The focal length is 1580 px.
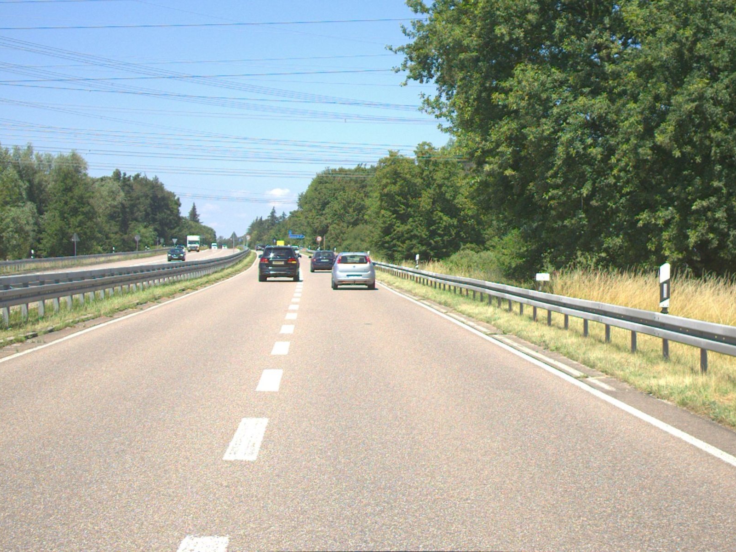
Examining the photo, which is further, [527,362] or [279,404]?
[527,362]

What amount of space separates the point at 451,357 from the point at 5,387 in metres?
7.29

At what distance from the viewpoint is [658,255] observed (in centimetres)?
4016

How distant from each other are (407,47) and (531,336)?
87.9 ft

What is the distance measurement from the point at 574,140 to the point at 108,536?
32639mm

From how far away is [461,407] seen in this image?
15.5 metres

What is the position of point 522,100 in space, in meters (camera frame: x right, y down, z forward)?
(4.16, -4.70, 42.47)

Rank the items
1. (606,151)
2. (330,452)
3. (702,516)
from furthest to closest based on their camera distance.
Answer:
(606,151)
(330,452)
(702,516)

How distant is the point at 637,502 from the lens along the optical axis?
9.67m

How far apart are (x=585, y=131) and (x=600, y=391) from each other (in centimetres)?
2363

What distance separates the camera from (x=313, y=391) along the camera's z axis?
1731 cm

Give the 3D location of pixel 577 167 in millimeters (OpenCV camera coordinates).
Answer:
(5443, -2811, 40873)

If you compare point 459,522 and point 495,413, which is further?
point 495,413

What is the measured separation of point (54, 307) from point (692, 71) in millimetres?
15926

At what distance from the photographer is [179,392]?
1702 cm

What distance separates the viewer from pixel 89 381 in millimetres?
18446

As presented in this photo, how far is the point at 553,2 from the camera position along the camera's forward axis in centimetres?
4260

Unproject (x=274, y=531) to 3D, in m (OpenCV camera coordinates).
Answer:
(-0.51, 1.39, 8.62)

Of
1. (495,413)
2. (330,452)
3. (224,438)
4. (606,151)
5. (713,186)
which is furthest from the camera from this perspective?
(606,151)

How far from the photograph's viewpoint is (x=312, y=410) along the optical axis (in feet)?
50.1

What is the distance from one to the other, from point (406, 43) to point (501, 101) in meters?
9.48

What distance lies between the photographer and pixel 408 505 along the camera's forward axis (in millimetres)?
9457

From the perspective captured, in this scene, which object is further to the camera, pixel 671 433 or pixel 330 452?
pixel 671 433
